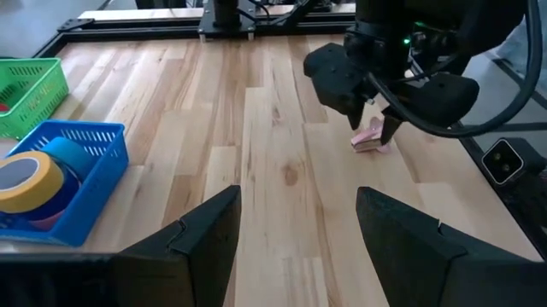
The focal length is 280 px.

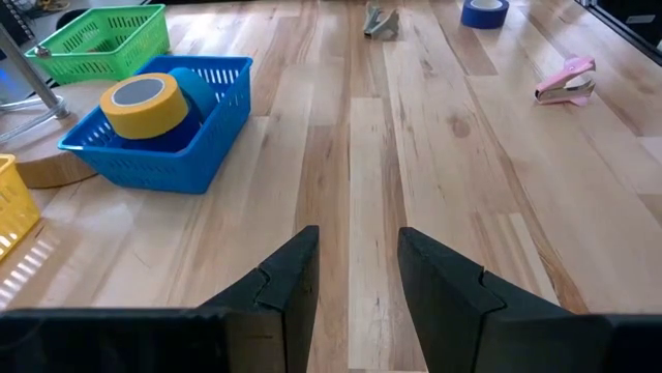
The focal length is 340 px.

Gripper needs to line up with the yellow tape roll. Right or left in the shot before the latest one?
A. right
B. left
B.
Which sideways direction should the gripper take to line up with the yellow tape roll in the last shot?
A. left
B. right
A.
